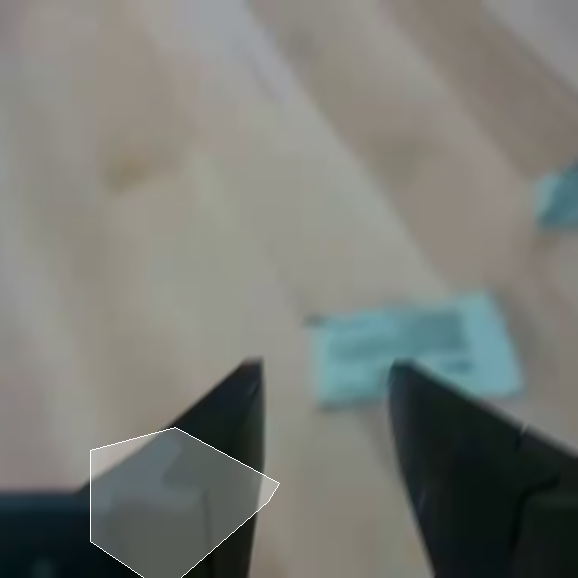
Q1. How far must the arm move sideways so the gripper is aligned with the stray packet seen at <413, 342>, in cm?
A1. To line the gripper up with the stray packet seen at <413, 342>, it needs to move 3.2 cm right.

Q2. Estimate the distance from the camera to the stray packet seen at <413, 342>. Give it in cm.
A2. Along the camera's viewing axis, the stray packet seen at <413, 342> is 16.5 cm out.

